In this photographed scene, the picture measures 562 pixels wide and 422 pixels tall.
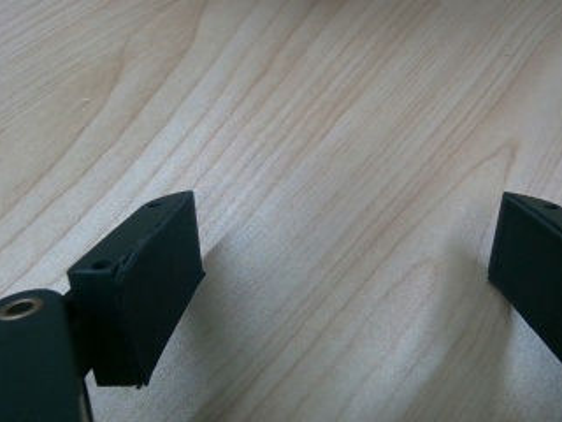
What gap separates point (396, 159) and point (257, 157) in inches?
1.70

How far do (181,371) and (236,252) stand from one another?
0.033 meters

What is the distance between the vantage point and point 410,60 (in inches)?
5.26

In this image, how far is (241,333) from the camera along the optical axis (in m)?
0.098

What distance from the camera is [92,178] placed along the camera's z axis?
0.399 feet

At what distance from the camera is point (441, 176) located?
0.368 ft

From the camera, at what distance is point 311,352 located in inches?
3.70

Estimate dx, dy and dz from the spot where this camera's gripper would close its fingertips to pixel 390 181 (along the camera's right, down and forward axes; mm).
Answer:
(14, -16, 1)

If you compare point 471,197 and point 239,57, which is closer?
point 471,197

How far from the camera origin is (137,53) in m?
0.144

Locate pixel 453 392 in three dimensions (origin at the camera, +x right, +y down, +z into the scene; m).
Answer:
(0.041, 0.043, 0.087)

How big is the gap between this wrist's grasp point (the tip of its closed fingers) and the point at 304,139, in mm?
34

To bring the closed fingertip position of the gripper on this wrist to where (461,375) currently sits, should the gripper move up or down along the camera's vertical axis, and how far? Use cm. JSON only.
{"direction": "down", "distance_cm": 3.2}

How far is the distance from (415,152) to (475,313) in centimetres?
5.1

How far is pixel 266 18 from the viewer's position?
0.148m

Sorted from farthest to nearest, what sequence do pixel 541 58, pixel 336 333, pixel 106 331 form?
pixel 541 58
pixel 336 333
pixel 106 331

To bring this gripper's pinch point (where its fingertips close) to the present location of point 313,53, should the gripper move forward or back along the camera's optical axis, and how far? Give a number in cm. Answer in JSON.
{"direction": "forward", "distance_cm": 2.6}

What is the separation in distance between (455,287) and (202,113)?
3.74 inches

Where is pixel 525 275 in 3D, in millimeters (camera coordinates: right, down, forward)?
(50, 13, 73)

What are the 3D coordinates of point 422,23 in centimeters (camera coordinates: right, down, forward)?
(5.4, -7.2, 14.2)

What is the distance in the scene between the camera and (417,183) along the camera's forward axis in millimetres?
112

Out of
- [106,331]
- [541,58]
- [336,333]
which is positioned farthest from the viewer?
[541,58]

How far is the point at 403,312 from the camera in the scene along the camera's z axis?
96 mm

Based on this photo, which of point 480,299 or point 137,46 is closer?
point 480,299

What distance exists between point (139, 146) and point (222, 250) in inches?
1.81

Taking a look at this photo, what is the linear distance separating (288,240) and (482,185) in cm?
6.0

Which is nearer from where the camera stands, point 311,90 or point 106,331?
point 106,331
